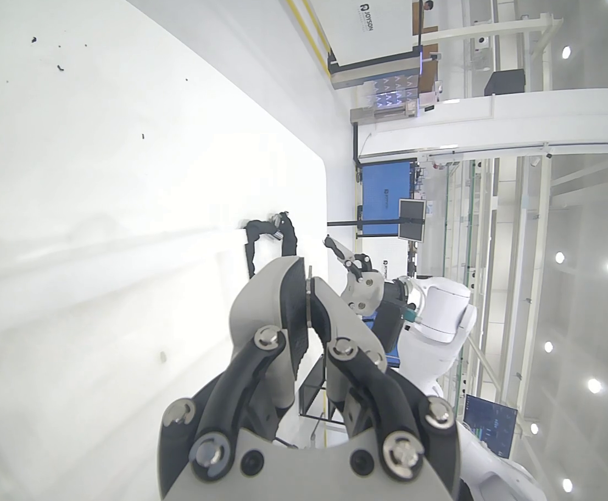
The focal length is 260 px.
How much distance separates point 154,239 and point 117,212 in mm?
41

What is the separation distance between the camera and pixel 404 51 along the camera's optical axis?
3.03 m

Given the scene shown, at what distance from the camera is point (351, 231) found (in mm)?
4451

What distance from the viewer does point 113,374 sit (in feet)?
0.66

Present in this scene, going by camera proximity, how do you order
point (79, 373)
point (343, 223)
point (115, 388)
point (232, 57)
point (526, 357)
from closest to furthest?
point (79, 373) < point (115, 388) < point (232, 57) < point (343, 223) < point (526, 357)

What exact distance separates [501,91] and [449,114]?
0.74 metres

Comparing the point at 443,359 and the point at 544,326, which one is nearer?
the point at 443,359

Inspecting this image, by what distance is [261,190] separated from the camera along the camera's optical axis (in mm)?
463

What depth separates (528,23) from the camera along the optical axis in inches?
149.16

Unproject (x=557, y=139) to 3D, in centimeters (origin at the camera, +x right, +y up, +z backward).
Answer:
(350.5, 156.3, -348.0)

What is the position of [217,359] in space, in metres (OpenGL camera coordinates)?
(-0.113, -0.140, -0.327)

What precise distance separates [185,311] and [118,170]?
0.15m

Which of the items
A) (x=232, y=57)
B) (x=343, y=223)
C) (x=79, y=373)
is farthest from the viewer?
(x=343, y=223)

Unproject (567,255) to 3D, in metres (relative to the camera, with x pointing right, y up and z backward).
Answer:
(4.931, -0.062, -4.567)

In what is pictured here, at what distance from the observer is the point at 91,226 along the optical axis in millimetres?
205

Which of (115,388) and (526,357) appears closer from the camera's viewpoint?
(115,388)

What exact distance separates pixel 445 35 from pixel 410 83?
5.624 feet

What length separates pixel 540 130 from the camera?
3553 millimetres

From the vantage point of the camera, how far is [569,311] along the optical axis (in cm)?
445.2

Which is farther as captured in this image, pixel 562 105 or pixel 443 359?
pixel 562 105

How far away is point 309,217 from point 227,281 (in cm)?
37.9

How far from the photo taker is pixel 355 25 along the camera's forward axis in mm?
2741

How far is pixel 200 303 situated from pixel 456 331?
1.329ft
